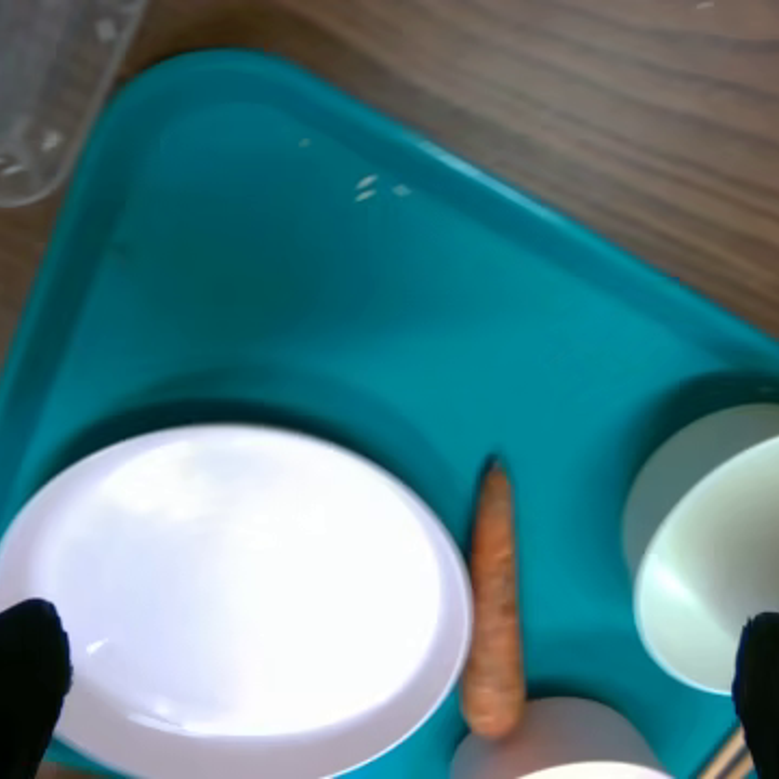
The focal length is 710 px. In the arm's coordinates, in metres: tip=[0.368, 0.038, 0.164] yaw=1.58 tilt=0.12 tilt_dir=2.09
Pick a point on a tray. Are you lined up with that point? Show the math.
Tray: pixel (304, 280)
Going straight down, the gripper lands at: (354, 302)
Gap right in the picture ≈ -0.017 m
Gap up in the picture ≈ 0.008 m
Picture right, in the arm's axes = (cos(yaw), sin(yaw)) = (cos(1.58), sin(1.58)) = (-0.009, 1.000)
Picture up, in the arm's axes = (-sin(yaw), cos(yaw)) = (-1.000, -0.009)
Move = gap right * picture right + gap up * picture up = -0.017 * (-0.009, 1.000) + 0.008 * (-1.000, -0.009) = (-0.008, -0.017) m
Target = tip + move = (0.368, 0.038) + (-0.008, -0.017) = (0.360, 0.021) m
Distance to move = sqrt((-0.008)^2 + (-0.017)^2) = 0.019 m
Lined up (within 0.02 m)? 0.019 < 0.02, so yes
